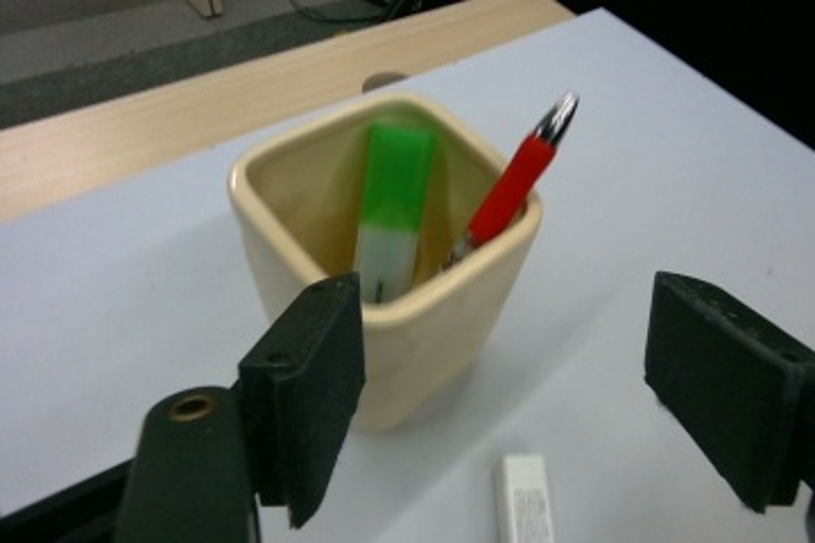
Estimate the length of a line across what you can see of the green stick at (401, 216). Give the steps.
Physical size ≈ 2.4 cm
Edges: (362, 210), (423, 220)
Size in the image = √((423 − 362)² + (220 − 210)²) = 62 px
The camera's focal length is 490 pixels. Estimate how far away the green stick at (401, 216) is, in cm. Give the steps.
Distance from the camera = focal length × physical size ÷ size in the image = 490 × 2.4 ÷ 62 = 19.0 cm
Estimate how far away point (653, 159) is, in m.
0.374
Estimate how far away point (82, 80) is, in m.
1.305
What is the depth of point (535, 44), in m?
0.437
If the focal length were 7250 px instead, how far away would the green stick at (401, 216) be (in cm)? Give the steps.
Distance from the camera = focal length × physical size ÷ size in the image = 7250 × 2.4 ÷ 62 = 280.6 cm
